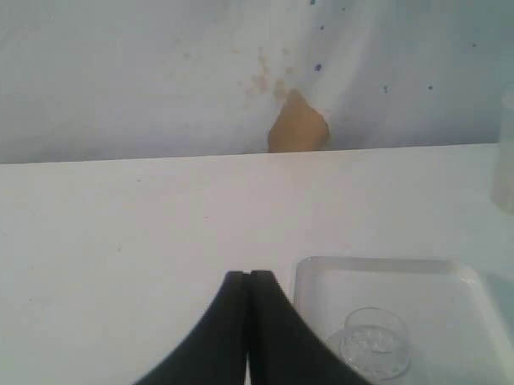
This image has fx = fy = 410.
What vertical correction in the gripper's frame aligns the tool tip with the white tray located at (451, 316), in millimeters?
You'd move 161 millimeters down.
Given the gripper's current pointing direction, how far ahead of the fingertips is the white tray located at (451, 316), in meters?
Around 0.196 meters to go.
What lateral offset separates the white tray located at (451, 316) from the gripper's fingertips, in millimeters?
Looks like 177 millimeters right.
